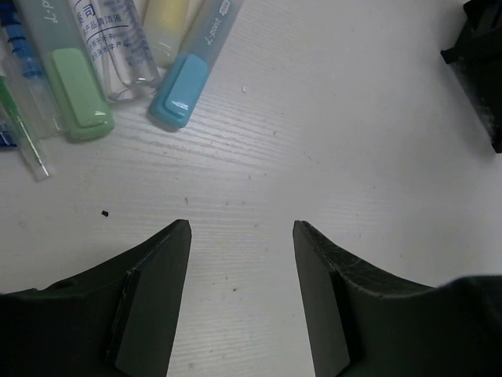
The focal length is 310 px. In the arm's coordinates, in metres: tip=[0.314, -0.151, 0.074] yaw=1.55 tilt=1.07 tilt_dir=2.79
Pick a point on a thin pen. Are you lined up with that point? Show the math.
Thin pen: pixel (23, 133)
Where the gripper would land, going straight down: (193, 224)
Gap right in the image ≈ -0.096 m
Gap up in the image ≈ 0.048 m
Image right, in the arm's axes = (cos(yaw), sin(yaw)) = (cos(1.55), sin(1.55)) = (0.021, 1.000)
Image up, in the arm's axes = (-sin(yaw), cos(yaw)) = (-1.000, 0.021)
Move = gap right × image right + gap up × image up = -0.096 × (0.021, 1.000) + 0.048 × (-1.000, 0.021) = (-0.050, -0.095) m
Goal = tip + move = (0.314, -0.151) + (-0.050, -0.095) = (0.264, -0.246) m
Distance to move = √((-0.050)² + (-0.095)²) = 0.107 m
Lined up (within 0.02 m)? 0.107 ≥ 0.02, so no
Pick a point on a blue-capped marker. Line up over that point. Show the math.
Blue-capped marker: pixel (182, 93)
Where the gripper would land, going straight down: (193, 224)
Gap right in the image ≈ -0.016 m
Gap up in the image ≈ 0.082 m
Image right, in the arm's axes = (cos(yaw), sin(yaw)) = (cos(1.55), sin(1.55)) = (0.021, 1.000)
Image up, in the arm's axes = (-sin(yaw), cos(yaw)) = (-1.000, 0.021)
Move = gap right × image right + gap up × image up = -0.016 × (0.021, 1.000) + 0.082 × (-1.000, 0.021) = (-0.082, -0.014) m
Goal = tip + move = (0.314, -0.151) + (-0.082, -0.014) = (0.232, -0.165) m
Distance to move = √((-0.082)² + (-0.014)²) = 0.083 m
Lined up before moving (within 0.02 m)? 0.083 ≥ 0.02, so no
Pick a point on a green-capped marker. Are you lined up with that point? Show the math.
Green-capped marker: pixel (77, 93)
Where the gripper would land, going straight down: (193, 224)
Gap right in the image ≈ -0.072 m
Gap up in the image ≈ 0.070 m
Image right, in the arm's axes = (cos(yaw), sin(yaw)) = (cos(1.55), sin(1.55)) = (0.021, 1.000)
Image up, in the arm's axes = (-sin(yaw), cos(yaw)) = (-1.000, 0.021)
Move = gap right × image right + gap up × image up = -0.072 × (0.021, 1.000) + 0.070 × (-1.000, 0.021) = (-0.072, -0.071) m
Goal = tip + move = (0.314, -0.151) + (-0.072, -0.071) = (0.242, -0.222) m
Distance to move = √((-0.072)² + (-0.071)²) = 0.101 m
Lined up (within 0.02 m)? 0.101 ≥ 0.02, so no
